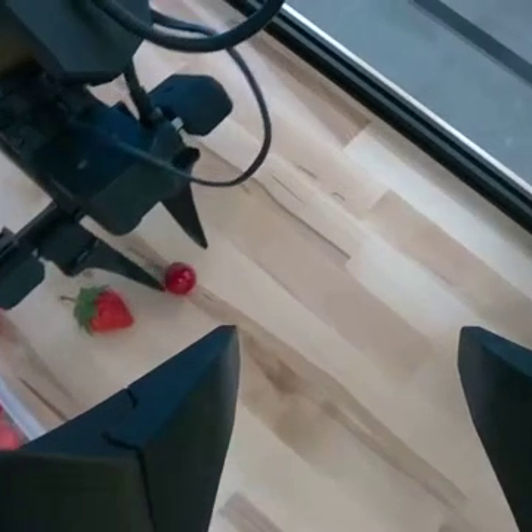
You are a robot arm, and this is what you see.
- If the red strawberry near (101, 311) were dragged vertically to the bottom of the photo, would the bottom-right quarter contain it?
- no
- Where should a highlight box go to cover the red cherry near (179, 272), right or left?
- left
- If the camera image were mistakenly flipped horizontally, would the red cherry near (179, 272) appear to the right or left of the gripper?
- right
